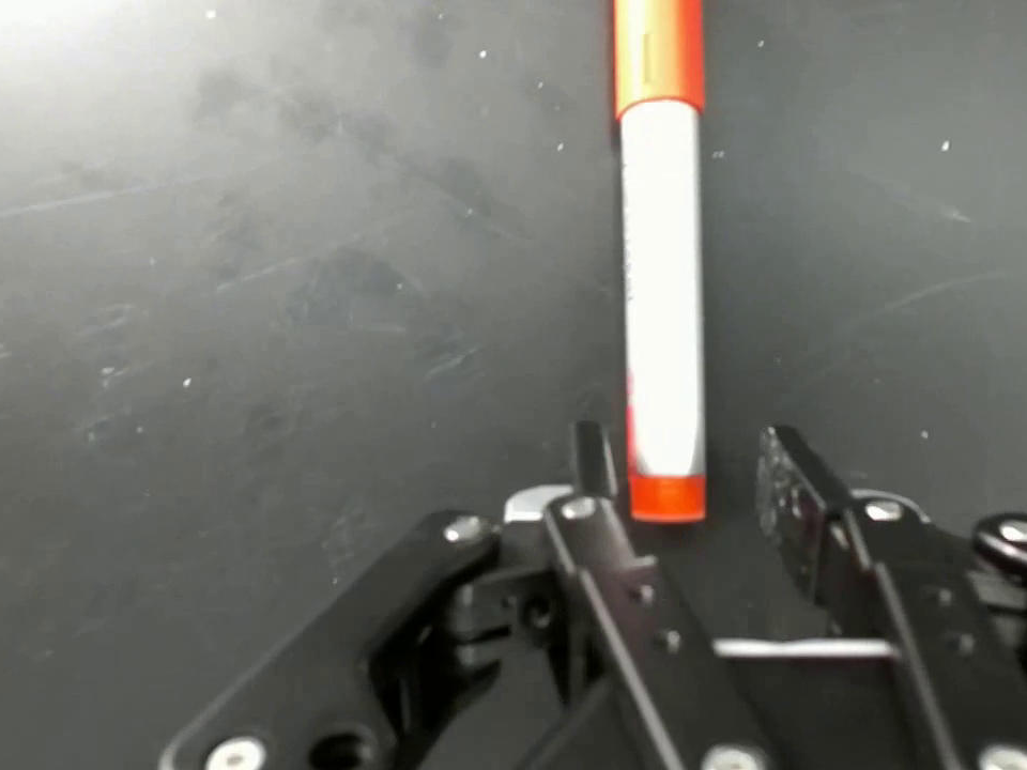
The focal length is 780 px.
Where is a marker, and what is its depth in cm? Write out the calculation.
Position in the image: (661, 288)
Edges: (623, 261), (702, 261)
Apparent size = 702 - 623 = 79 px
True size ≈ 1.7 cm
Distance from the camera = focal length * true size / apparent size = 780 * 1.7 / 79 = 16.8 cm
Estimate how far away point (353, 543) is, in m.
0.177
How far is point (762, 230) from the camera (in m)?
0.182
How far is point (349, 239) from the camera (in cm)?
18.1
